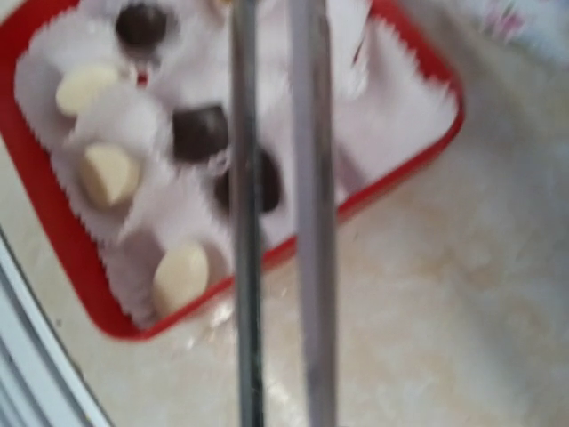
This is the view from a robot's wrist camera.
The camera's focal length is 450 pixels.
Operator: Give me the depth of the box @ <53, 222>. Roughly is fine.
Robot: 8 inches
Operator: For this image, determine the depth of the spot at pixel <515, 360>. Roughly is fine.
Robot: 8 inches
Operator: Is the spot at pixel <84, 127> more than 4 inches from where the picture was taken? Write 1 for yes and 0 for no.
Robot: 1
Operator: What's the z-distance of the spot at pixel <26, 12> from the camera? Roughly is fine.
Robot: 8 inches
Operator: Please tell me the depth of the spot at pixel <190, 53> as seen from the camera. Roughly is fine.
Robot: 9 inches
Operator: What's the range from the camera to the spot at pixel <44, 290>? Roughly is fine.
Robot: 10 inches
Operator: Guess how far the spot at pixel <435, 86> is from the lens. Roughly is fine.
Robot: 7 inches
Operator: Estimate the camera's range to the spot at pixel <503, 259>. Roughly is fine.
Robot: 8 inches
